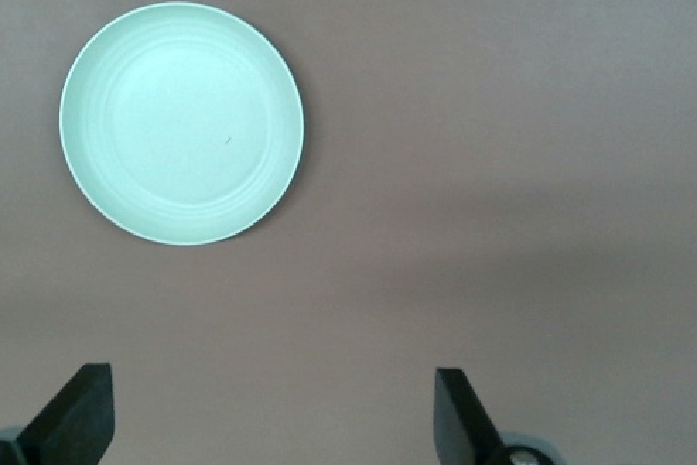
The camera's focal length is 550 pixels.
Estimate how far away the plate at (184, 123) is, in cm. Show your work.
Real size ≈ 22.7 cm
Edges: (60, 123), (303, 123)
Apparent size = 303 - 60 = 243 px
Depth = focal length * real size / apparent size = 550 * 22.7 / 243 = 51.4 cm
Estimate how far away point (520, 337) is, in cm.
57.9
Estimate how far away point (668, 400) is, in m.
0.593
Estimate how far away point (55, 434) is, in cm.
11.6
